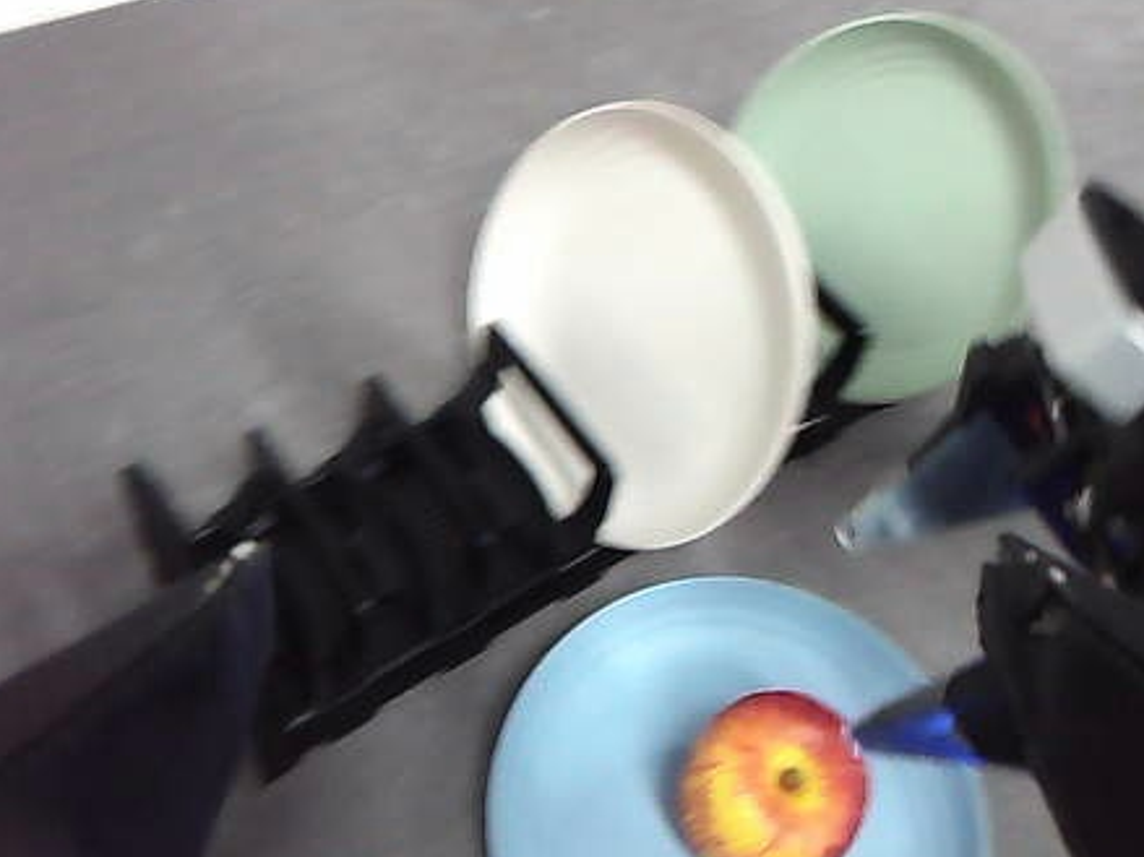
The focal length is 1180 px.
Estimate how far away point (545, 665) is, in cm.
51.8
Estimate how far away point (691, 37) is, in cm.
88.7
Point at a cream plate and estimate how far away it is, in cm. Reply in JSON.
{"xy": [639, 313], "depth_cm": 56.8}
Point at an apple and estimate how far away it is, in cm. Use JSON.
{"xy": [770, 787], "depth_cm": 45.4}
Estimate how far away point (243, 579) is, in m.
0.12
